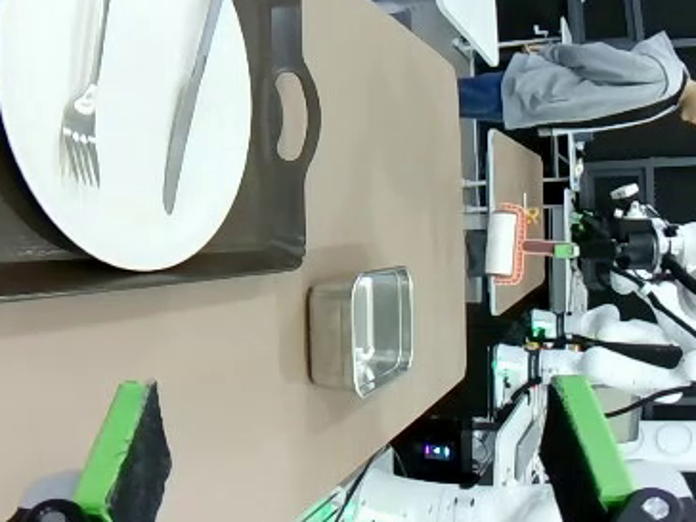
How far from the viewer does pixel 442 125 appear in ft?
3.850

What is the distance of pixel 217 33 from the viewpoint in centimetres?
51.2

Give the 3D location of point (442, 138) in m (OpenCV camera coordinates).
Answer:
(0.163, -0.209, 1.173)

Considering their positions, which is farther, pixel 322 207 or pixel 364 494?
pixel 364 494

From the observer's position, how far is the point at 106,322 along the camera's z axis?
17.21 inches

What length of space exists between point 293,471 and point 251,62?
39.5cm

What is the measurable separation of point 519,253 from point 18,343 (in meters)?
0.898

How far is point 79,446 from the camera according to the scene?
16.19 inches

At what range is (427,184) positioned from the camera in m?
1.090

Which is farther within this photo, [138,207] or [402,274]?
[402,274]

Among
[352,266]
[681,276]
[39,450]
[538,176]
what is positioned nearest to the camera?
[39,450]

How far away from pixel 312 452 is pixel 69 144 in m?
0.443

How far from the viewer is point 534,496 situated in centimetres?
109.7

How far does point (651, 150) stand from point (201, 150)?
407.6 centimetres

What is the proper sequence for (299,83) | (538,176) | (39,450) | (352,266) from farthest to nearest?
(538,176) → (352,266) → (299,83) → (39,450)

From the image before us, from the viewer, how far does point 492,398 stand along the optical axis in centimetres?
220.9

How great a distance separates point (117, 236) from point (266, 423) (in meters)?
0.276

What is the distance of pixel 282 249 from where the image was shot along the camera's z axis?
0.625 meters

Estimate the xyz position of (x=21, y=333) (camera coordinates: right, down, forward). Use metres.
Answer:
(-0.188, 0.045, 0.371)

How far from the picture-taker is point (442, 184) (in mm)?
1169

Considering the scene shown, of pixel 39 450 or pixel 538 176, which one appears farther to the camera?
pixel 538 176

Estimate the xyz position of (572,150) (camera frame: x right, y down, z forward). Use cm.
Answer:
(142.4, -68.7, 420.8)

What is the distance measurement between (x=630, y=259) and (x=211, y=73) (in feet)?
2.777
